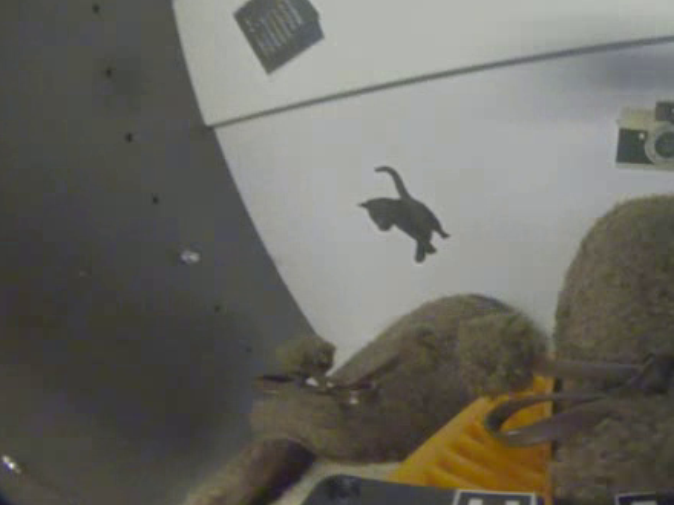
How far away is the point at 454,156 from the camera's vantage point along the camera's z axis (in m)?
0.204

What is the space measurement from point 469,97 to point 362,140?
5.3 centimetres

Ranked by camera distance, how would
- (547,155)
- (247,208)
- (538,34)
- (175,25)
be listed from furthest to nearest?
(247,208) > (175,25) > (547,155) > (538,34)

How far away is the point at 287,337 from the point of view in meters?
0.286

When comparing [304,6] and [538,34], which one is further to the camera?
[304,6]

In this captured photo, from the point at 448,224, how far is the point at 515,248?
34mm

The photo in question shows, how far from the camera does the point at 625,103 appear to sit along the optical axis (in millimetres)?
161

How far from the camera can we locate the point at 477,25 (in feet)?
0.553

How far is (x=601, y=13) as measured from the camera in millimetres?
145

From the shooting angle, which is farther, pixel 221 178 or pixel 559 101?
pixel 221 178

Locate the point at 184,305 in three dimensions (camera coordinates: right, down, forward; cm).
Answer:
(-7.4, 2.9, 22.7)

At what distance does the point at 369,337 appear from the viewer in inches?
11.56

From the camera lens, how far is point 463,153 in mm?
202

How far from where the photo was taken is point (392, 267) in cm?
25.3

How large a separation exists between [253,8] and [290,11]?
0.021m

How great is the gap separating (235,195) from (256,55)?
82 mm

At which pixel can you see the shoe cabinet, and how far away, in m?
(558, 3), 0.150 m

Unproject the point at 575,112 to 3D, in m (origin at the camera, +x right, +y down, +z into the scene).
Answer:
(0.091, -0.063, 0.172)
